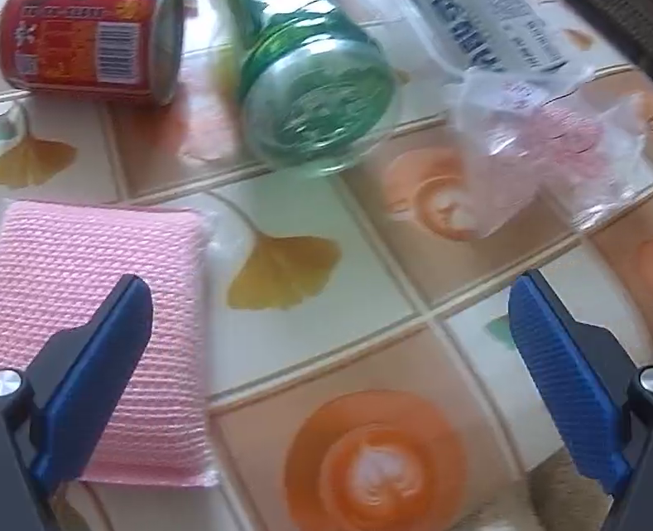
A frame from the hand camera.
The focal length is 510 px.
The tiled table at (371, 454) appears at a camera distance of 7 inches.
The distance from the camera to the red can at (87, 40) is 8 inches.
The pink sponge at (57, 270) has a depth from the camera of 7 inches.
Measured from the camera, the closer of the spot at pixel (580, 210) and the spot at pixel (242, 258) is the spot at pixel (242, 258).
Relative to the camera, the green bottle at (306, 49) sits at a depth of 8 inches.
